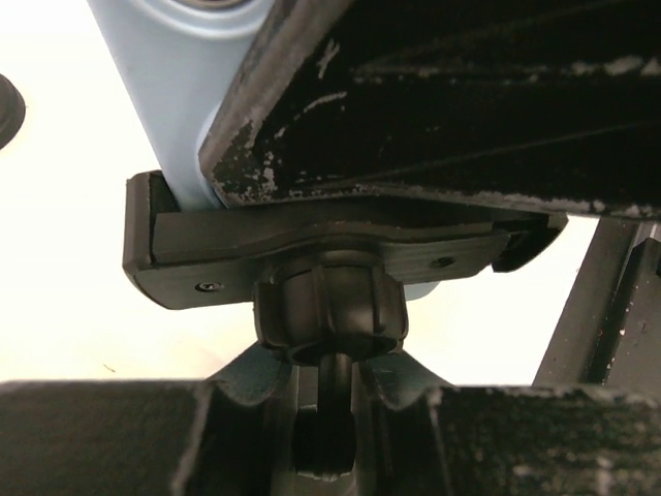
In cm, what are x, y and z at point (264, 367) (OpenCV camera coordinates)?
(-1.5, 2.5, 8.7)

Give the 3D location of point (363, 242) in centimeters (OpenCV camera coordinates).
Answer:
(0.6, -0.2, 7.8)

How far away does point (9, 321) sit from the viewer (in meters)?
0.265

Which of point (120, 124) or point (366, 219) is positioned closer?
point (366, 219)

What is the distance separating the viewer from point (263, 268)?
8.3 centimetres

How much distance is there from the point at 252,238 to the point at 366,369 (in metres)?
0.036

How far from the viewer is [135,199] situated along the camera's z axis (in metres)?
0.080

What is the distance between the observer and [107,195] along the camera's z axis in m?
0.316

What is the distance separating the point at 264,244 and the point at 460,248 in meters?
0.040

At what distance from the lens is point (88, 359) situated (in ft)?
0.850

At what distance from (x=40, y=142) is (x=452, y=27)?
1.296 ft

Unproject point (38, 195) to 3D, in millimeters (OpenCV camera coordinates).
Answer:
(-230, -43, 311)

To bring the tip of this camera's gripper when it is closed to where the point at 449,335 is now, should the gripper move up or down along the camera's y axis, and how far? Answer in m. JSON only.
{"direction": "down", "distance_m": 0.043}

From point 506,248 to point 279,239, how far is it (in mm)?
52

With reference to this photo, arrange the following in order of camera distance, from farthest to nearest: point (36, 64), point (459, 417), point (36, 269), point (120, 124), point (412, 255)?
point (36, 64) → point (120, 124) → point (36, 269) → point (412, 255) → point (459, 417)

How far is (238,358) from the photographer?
0.093m

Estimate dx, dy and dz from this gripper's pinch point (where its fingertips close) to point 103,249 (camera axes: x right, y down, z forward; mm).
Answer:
(-168, -19, 145)

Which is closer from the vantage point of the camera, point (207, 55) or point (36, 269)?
point (207, 55)

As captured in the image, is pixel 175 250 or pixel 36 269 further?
pixel 36 269

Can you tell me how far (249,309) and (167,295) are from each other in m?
0.200

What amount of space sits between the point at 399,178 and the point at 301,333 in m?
0.036

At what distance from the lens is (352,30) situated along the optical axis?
0.140 ft

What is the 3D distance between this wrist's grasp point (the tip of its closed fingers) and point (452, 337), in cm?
16.9

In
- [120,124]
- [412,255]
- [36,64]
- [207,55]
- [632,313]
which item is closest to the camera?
[207,55]

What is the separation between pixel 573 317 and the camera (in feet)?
0.999

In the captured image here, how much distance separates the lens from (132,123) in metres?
0.351

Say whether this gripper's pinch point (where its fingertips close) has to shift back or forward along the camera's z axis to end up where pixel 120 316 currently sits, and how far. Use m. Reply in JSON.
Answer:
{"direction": "forward", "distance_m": 0.124}
